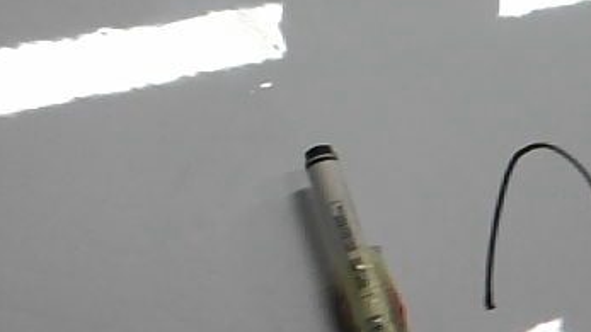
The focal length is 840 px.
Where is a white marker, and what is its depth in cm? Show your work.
Location: (370, 295)
Edge pixels: (337, 287), (385, 266)
Apparent size = √((385 − 337)² + (287 − 266)²) = 52 px
True size ≈ 2.3 cm
Distance from the camera = focal length × true size ÷ apparent size = 840 × 2.3 ÷ 52 = 37.2 cm
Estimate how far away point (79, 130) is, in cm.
35.3
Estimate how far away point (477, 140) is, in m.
0.446
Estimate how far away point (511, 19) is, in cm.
50.1
